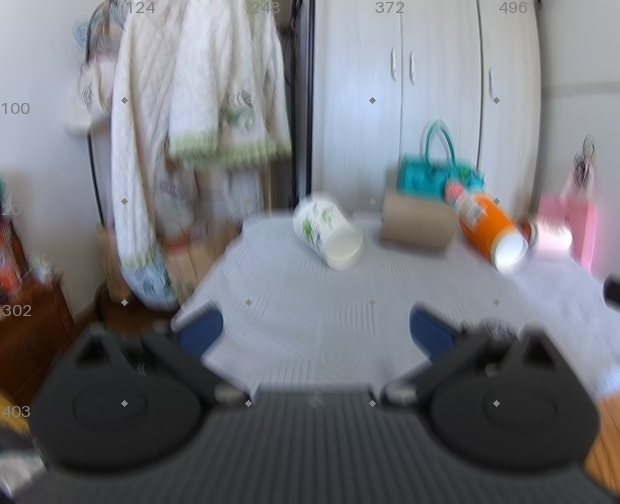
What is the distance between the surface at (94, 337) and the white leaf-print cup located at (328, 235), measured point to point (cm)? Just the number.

28.0

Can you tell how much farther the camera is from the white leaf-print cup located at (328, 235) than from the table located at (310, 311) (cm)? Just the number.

6.8

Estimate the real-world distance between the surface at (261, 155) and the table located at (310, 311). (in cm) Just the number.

60.3

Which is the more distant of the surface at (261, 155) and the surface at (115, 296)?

surface at (115, 296)

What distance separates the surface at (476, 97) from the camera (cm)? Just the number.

89.5

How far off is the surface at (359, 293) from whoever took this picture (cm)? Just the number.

29.7

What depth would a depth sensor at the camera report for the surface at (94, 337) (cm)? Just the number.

7.5

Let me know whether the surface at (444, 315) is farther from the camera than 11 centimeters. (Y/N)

Y

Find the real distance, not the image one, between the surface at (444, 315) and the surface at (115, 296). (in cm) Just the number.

134.1

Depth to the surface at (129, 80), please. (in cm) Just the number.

60.6

